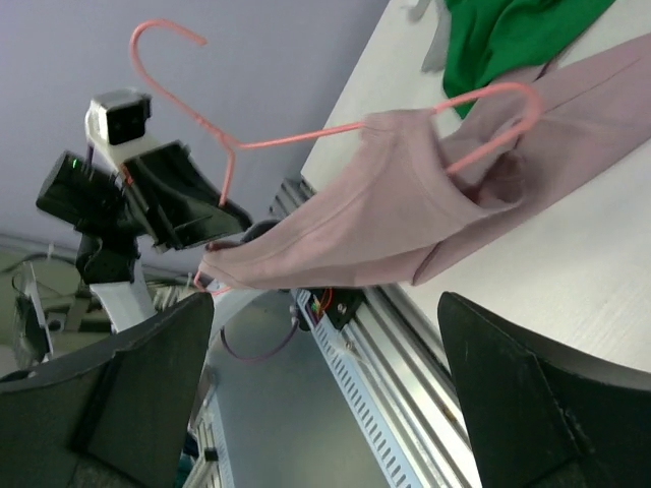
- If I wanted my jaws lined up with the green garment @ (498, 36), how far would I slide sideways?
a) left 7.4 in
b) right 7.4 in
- b
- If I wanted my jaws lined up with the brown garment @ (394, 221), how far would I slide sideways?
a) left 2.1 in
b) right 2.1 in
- b
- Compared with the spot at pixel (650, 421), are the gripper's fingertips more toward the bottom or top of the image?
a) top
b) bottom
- a
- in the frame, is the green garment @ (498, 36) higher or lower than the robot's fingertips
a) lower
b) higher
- b
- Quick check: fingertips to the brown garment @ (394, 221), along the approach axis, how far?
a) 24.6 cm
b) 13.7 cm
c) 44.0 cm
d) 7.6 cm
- b
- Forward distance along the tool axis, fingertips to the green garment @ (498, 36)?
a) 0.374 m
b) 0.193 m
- a
